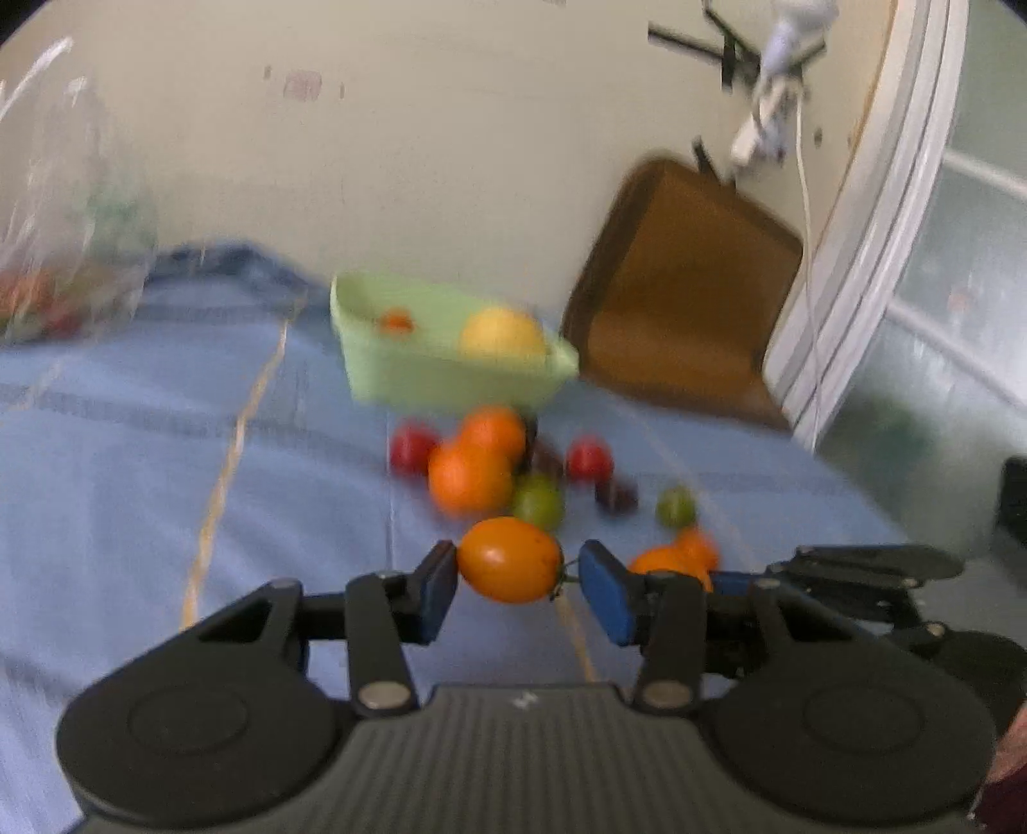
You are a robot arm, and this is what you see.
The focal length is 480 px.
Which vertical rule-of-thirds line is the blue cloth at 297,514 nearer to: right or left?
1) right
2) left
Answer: 2) left
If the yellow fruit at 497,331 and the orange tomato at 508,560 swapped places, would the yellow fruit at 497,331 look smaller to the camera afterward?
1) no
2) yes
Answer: 1) no
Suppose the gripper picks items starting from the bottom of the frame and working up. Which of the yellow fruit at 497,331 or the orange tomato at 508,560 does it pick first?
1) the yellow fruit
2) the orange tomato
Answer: 2) the orange tomato
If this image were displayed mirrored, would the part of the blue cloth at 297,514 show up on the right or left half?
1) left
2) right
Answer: 2) right
